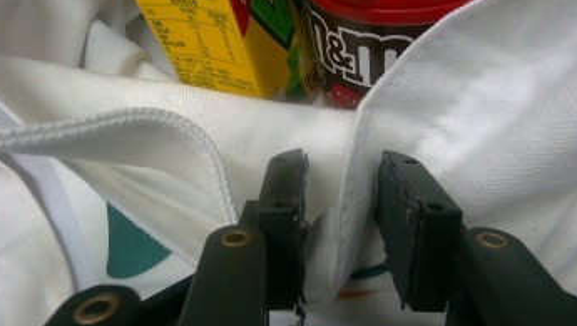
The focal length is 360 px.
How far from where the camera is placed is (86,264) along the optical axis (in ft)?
0.45

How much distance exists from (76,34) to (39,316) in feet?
0.39

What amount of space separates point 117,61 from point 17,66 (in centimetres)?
3.4

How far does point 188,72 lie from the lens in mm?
148

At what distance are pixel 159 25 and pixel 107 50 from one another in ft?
0.13

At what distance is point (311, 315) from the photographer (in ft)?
0.37

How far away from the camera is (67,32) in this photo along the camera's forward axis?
0.17 meters

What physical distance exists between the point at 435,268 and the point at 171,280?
83mm

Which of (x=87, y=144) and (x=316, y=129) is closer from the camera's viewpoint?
(x=87, y=144)

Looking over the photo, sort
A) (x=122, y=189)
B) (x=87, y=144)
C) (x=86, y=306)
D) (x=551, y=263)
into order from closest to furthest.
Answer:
(x=86, y=306)
(x=87, y=144)
(x=551, y=263)
(x=122, y=189)

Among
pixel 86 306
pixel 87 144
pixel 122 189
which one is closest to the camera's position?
pixel 86 306

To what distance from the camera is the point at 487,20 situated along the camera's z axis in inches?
2.61

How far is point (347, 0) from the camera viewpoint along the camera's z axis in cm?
9.6

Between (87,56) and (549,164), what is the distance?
0.18 meters

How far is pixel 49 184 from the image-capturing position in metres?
0.16

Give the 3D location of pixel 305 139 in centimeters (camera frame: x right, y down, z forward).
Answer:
(0.6, -0.8, 11.8)

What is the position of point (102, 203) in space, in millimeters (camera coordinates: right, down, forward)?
(-76, 17, 152)

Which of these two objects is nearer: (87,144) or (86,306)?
(86,306)

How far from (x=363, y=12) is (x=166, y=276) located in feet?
0.33

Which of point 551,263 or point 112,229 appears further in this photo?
point 112,229

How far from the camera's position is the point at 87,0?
0.578 feet

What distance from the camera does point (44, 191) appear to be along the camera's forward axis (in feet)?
0.53

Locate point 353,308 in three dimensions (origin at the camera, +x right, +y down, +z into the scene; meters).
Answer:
(0.020, 0.045, 0.112)
